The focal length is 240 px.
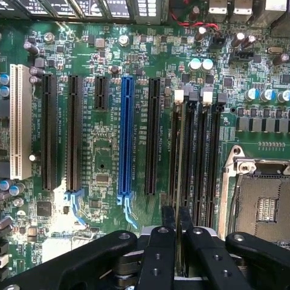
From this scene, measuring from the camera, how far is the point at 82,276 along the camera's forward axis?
85mm

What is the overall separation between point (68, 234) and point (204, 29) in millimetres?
191

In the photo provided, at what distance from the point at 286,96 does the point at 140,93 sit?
0.111m

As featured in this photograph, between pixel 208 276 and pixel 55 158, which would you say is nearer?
pixel 208 276

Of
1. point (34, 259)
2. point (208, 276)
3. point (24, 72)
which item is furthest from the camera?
point (34, 259)

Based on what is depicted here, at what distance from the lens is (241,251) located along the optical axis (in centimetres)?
9.5

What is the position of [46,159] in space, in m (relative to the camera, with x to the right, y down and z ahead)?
(-0.075, 0.011, 0.184)

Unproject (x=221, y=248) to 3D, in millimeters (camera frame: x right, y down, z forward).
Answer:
(30, 41, 93)

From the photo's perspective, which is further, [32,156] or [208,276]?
[32,156]

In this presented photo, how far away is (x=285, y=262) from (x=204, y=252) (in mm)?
28

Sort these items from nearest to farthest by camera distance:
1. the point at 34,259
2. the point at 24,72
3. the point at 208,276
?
1. the point at 208,276
2. the point at 24,72
3. the point at 34,259

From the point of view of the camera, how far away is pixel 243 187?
0.611ft

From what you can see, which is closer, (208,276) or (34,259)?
(208,276)

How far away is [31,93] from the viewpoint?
18.6cm

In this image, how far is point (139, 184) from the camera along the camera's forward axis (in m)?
0.191

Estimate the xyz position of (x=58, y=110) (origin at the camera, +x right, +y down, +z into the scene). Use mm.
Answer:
(-67, -27, 189)

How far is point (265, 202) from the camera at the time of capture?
0.187 meters

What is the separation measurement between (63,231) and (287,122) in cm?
19.9

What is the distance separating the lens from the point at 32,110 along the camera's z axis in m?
0.188

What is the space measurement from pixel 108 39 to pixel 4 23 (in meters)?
0.081

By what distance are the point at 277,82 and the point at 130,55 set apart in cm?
11.6

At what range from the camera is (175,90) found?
170 mm

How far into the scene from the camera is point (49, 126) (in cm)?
18.3
